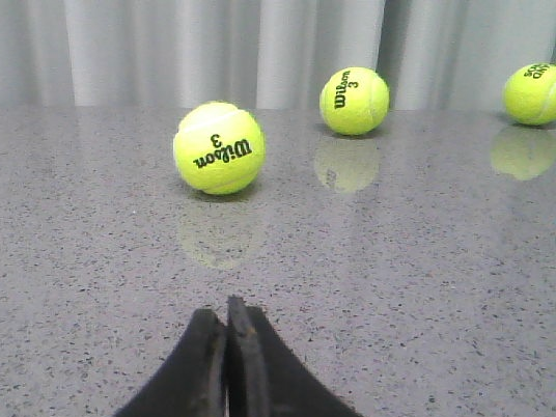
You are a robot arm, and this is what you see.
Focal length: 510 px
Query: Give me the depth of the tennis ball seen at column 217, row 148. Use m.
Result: 0.352 m
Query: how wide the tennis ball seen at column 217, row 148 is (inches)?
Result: 2.6 in
